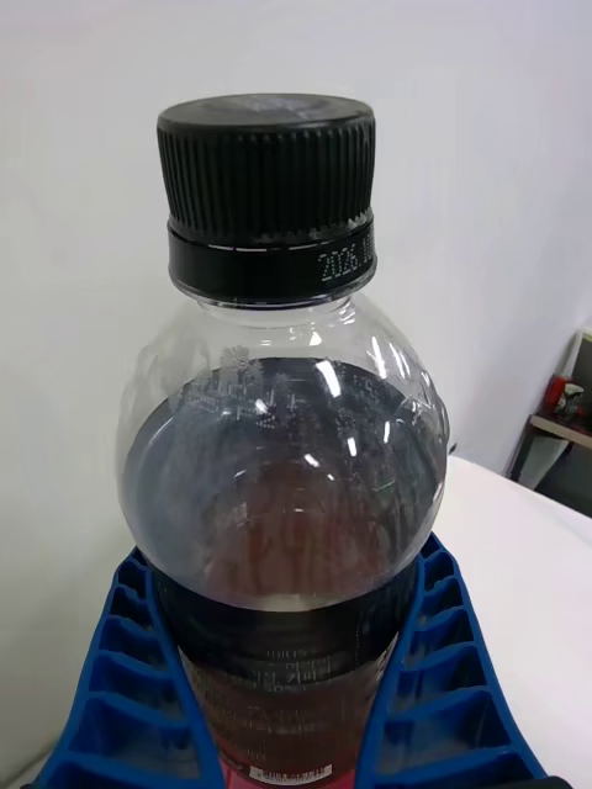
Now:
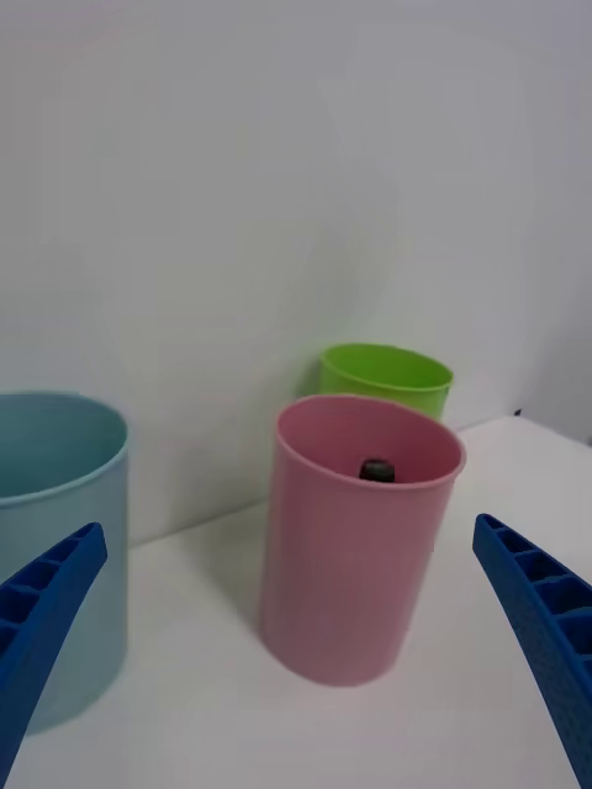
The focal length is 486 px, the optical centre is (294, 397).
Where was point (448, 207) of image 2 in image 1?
[386, 228]
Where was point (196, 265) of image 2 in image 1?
out of view
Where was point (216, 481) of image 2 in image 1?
[16, 730]
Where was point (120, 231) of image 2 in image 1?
out of view
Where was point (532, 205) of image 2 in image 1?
[483, 217]
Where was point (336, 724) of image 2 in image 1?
out of view
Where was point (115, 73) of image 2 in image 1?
out of view
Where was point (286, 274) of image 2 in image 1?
[113, 375]
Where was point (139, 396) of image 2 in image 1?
out of view
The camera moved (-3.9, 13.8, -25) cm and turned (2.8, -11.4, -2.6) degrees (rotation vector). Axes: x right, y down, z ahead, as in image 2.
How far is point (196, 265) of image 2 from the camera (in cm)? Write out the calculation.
In image 1: out of view, so can't triangulate
Depth ≈ 48.0 cm
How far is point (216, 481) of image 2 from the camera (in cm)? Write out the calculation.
In image 1: (16, 730)
Lens distortion: small
Without the rotation = (16, 730) rotated by (-2.8, 11.4, 2.6) degrees = (112, 723)
Disparity in y = 723 - 481 = 242 px
Pixels from centre = 723 - 397 = 326 px
Depth = (focal length * move down - pixels from centre * move ahead) / disparity = (486 * 13.8 - 326 * (-25)) / 242 = (6706.8 - (-8150)) / 242 = 14856.8 / 242 = 61.4 cm
